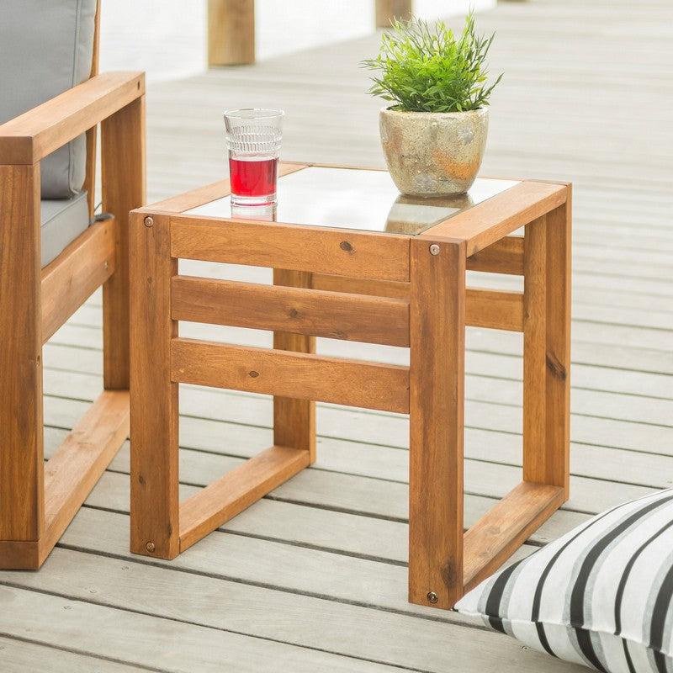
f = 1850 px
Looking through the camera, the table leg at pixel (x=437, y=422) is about 232 centimeters away.
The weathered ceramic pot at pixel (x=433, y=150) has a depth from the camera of 247 centimeters.
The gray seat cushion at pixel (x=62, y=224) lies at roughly 277 centimeters from the camera.
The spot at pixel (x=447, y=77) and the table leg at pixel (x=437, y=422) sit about 47 centimeters from each other.
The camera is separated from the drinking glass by 246 centimeters.
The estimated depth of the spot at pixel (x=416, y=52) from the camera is 249 centimeters.
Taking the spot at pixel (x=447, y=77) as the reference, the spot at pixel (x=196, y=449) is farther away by 45 centimeters.
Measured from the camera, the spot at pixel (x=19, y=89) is 284 centimeters away.
